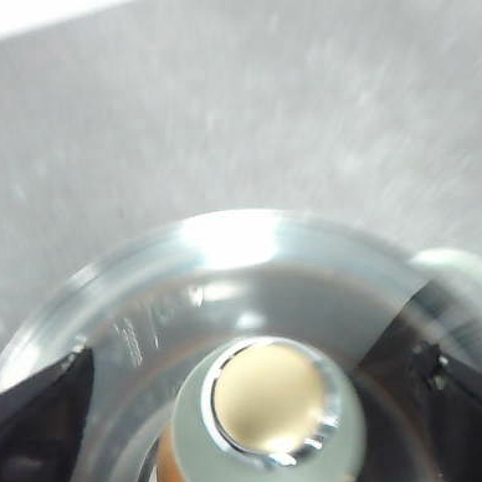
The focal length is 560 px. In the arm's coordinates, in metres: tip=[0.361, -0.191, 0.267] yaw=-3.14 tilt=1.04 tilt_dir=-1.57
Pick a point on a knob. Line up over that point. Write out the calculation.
Knob: at (271, 404)
Spot straight below the gripper: (253, 461)
Offset right in the picture: about 0.006 m
Offset up in the picture: about 0.017 m
Picture right, in the arm's axes = (cos(yaw), sin(yaw)) = (cos(-3.14), sin(-3.14)) = (-1.000, -0.002)
Picture up, in the arm's axes = (-sin(yaw), cos(yaw)) = (0.002, -1.000)
Move = offset right * picture right + offset up * picture up = 0.006 * (-1.000, -0.002) + 0.017 * (0.002, -1.000) = (-0.006, -0.017) m
Goal = tip + move = (0.361, -0.191) + (-0.006, -0.017) = (0.355, -0.208) m
Length of the move = sqrt((-0.006)^2 + (-0.017)^2) = 0.018 m
Lined up before moving (within 0.02 m)? 0.018 < 0.02, so yes
